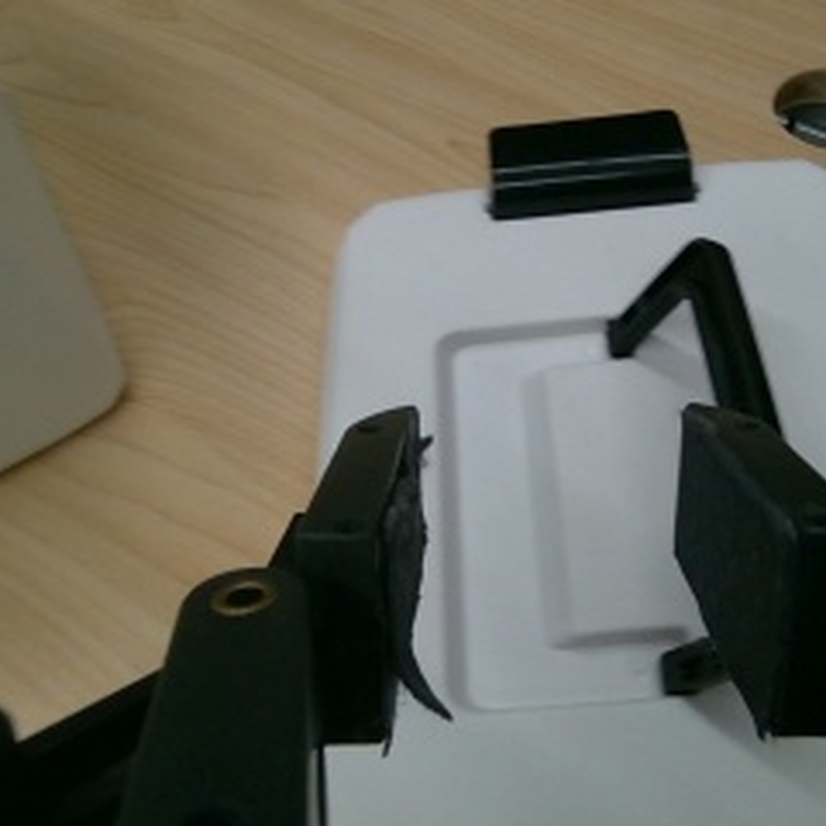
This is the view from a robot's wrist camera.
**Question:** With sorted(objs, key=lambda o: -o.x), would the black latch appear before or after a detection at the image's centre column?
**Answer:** Before.

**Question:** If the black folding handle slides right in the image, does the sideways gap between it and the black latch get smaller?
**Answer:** No.

